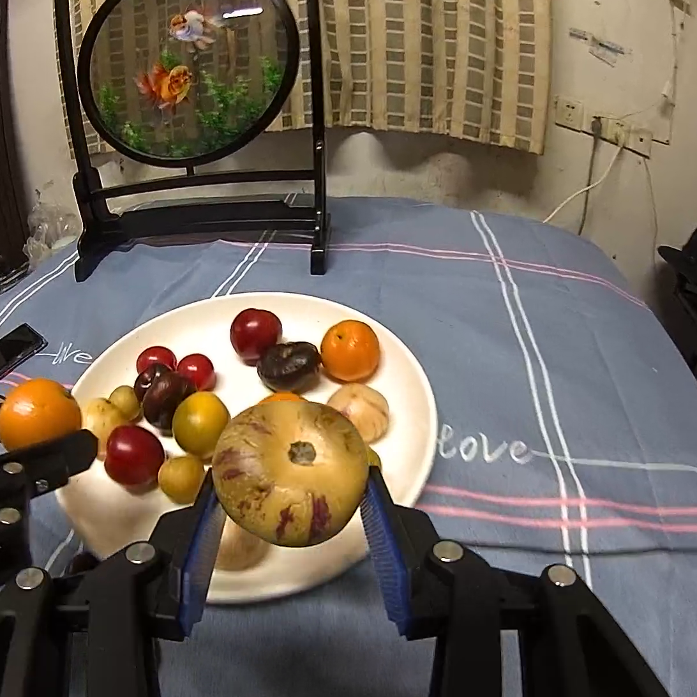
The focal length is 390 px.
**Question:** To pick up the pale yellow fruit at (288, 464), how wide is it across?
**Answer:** 42 millimeters, roughly.

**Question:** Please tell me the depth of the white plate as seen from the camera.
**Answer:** Roughly 208 millimeters from the viewpoint.

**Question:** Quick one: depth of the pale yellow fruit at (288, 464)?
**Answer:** Approximately 98 millimeters.

